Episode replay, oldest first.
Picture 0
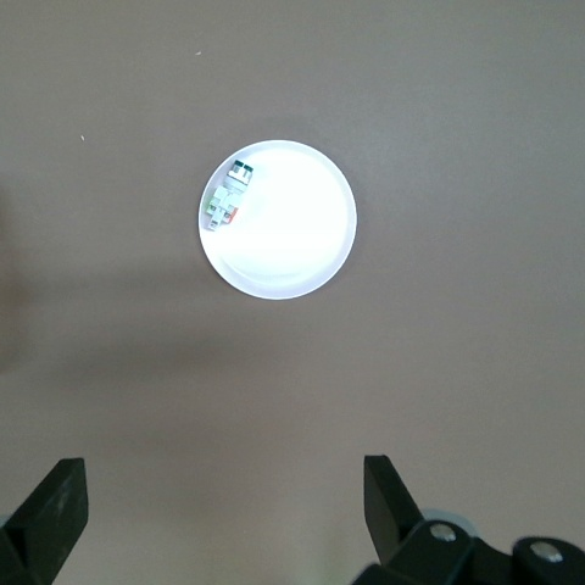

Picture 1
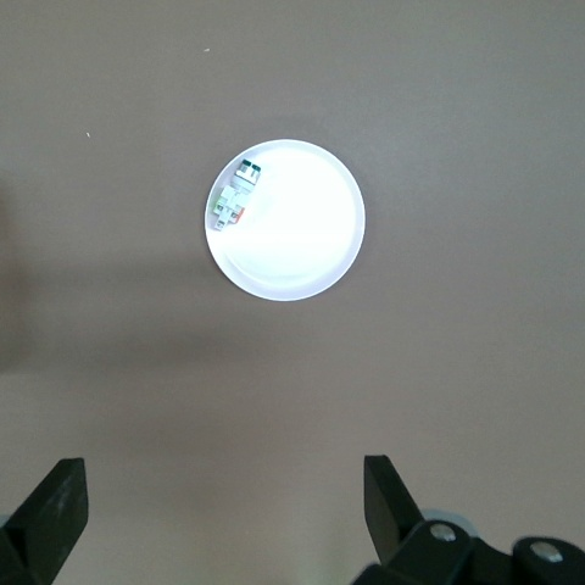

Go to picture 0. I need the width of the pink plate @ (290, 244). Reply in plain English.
It measures about 7.3 inches.
